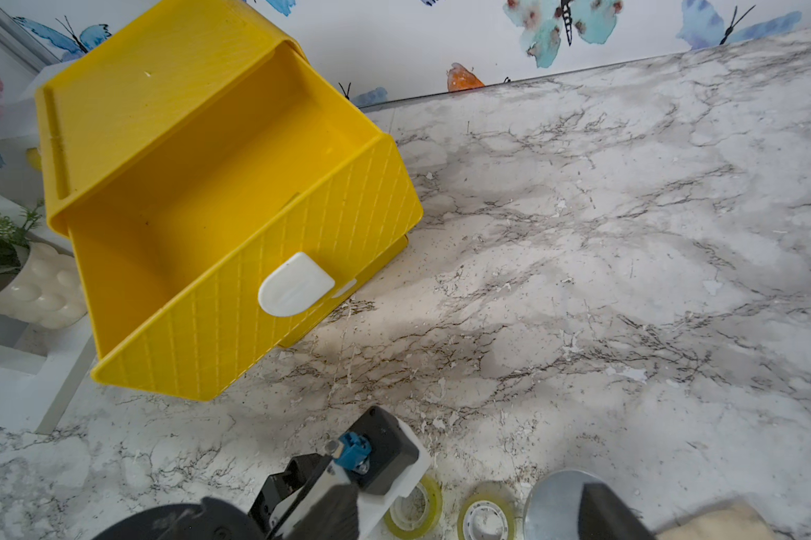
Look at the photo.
Question: For the tool to point directly at the yellow-green tape roll at pixel column 415, row 511, does it move up or down in the camera picture?
Answer: down

Question: Given the gripper's current pointing direction, how far ahead of the fingertips is the yellow-green tape roll at pixel column 415, row 511 (cm)? Leave out the unit.
Answer: 13.5

Question: Horizontal alignment with the yellow-green tape roll at pixel column 415, row 511 requires moving which way, left or right?
Answer: left

